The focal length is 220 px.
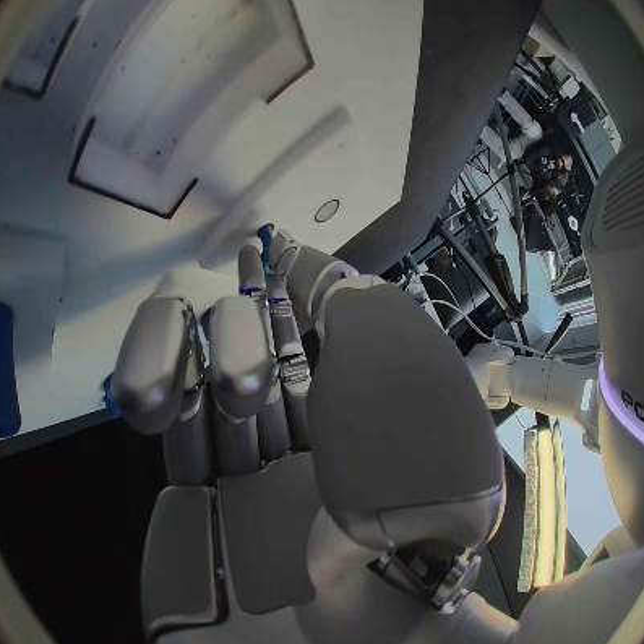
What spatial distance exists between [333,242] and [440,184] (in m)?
0.192

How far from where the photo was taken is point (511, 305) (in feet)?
1.730

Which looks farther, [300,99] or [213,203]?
[213,203]

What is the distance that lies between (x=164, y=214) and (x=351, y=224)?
0.180 meters

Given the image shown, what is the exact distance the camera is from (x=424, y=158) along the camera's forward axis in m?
0.185

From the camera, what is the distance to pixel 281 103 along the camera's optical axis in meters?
0.072

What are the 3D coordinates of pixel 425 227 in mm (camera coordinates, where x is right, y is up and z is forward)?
(241, 176, 457)

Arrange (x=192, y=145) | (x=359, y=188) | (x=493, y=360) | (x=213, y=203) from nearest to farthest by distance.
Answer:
(x=192, y=145) < (x=213, y=203) < (x=359, y=188) < (x=493, y=360)

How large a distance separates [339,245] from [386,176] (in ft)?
0.299

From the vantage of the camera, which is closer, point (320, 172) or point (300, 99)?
point (300, 99)

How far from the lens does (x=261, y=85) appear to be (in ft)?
0.165

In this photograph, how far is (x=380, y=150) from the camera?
135mm

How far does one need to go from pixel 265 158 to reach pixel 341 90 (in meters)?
0.045

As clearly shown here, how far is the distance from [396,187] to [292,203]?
5.03 inches

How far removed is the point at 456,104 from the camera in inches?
5.03

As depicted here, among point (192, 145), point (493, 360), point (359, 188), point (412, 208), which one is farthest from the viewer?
point (493, 360)

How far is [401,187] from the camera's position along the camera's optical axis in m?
0.206

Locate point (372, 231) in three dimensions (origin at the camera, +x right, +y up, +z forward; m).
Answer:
(0.069, 0.100, 0.284)

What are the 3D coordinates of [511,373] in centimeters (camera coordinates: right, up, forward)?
(40.1, -8.9, 35.2)

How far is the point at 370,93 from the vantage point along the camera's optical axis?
3.48 inches

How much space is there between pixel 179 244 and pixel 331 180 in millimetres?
97

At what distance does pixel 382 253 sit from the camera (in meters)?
0.429

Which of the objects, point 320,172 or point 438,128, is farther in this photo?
point 438,128
